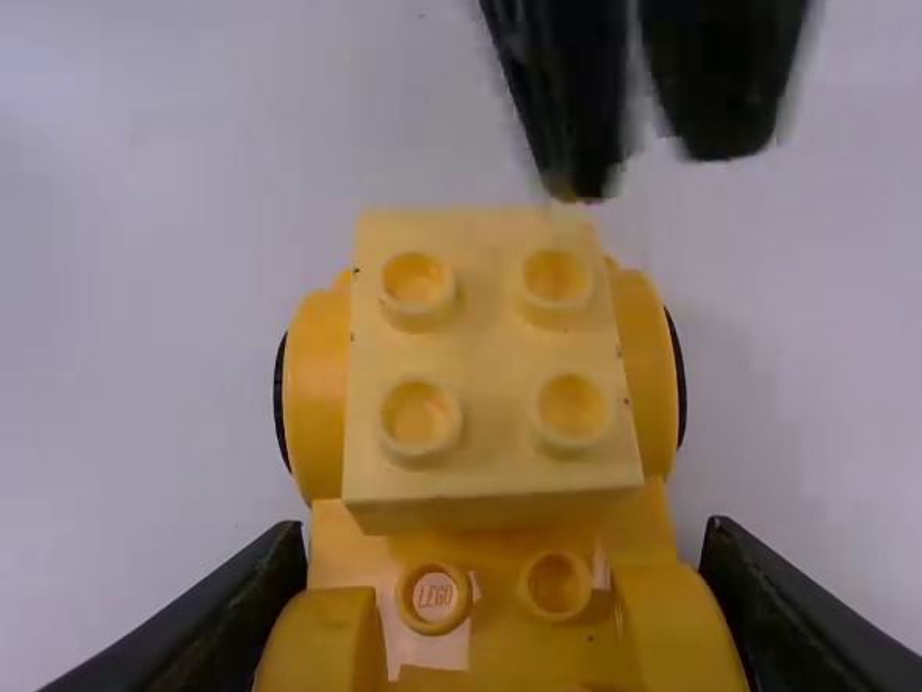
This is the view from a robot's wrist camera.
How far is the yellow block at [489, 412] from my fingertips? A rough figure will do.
Something like 0.03 m.
